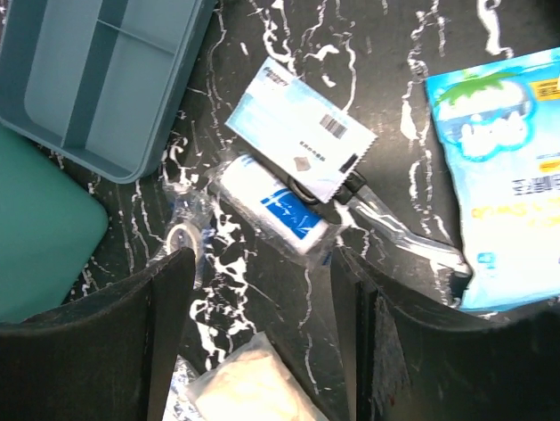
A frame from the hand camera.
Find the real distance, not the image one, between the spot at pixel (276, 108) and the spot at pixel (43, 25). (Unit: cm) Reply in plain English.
Around 22.1cm, point to point.
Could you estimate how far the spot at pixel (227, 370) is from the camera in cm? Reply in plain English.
29.5cm, roughly.
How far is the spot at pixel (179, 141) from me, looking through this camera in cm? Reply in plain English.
That's 28.7cm.
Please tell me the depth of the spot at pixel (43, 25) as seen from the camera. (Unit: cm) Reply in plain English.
About 30.0cm from the camera.
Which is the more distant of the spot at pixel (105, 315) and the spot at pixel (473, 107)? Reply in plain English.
The farther one is the spot at pixel (473, 107).
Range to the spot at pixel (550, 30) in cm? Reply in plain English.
21.9cm or so.
